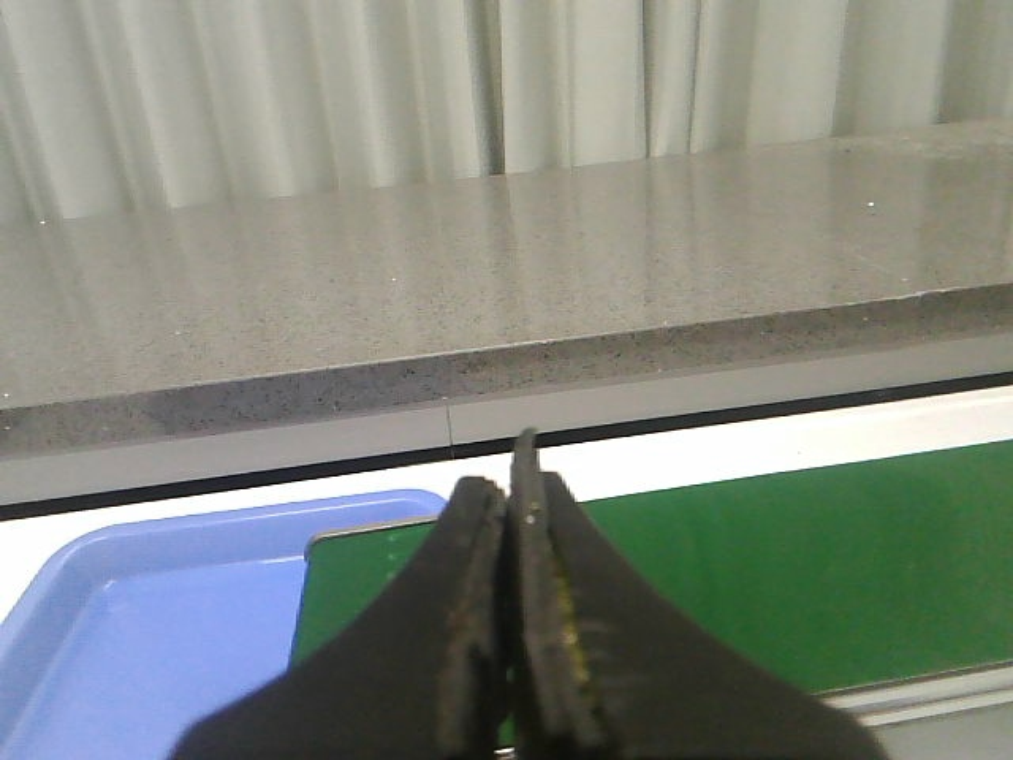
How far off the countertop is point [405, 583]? 18.4 centimeters
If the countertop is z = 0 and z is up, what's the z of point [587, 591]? 18.4 centimeters
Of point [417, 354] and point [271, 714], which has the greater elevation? point [271, 714]
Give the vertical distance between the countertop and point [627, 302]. 0.0 centimeters
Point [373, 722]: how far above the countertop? 19.0 centimeters
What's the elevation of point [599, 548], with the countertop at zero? 18.1 centimeters
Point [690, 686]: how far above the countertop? 18.7 centimeters
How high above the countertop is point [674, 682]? 18.7 centimeters
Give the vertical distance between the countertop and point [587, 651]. 18.6 centimeters
